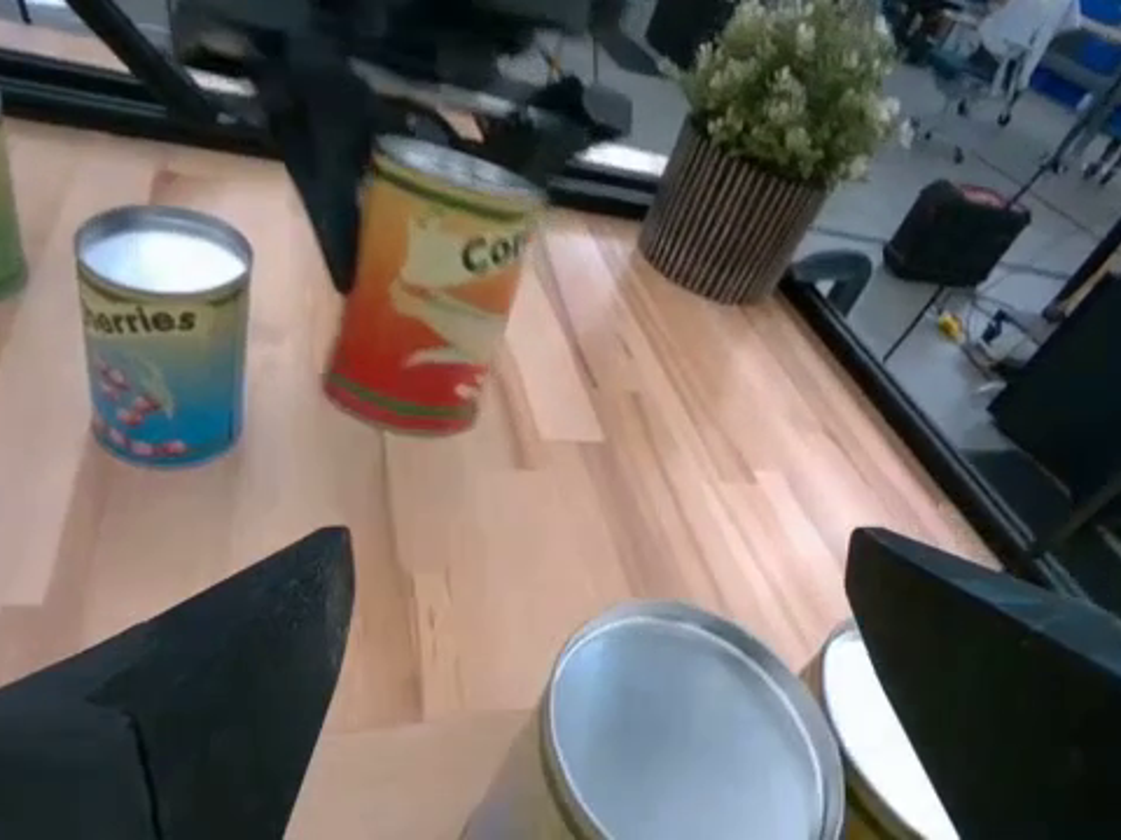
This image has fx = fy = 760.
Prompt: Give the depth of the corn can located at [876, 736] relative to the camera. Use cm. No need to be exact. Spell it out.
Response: eighteen centimetres

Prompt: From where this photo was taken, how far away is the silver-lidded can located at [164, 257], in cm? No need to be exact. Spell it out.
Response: thirty-one centimetres

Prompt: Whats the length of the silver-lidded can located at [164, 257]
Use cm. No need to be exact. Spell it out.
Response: eleven centimetres

